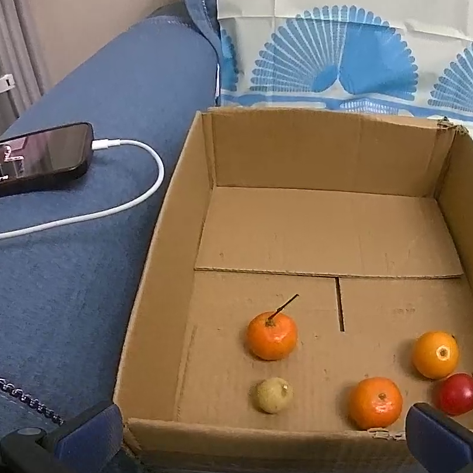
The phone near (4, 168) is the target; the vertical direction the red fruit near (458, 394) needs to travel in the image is up.
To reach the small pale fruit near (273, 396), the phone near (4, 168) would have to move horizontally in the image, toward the right.
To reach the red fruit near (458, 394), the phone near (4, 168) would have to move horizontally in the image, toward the right.
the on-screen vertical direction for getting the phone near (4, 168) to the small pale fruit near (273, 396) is down
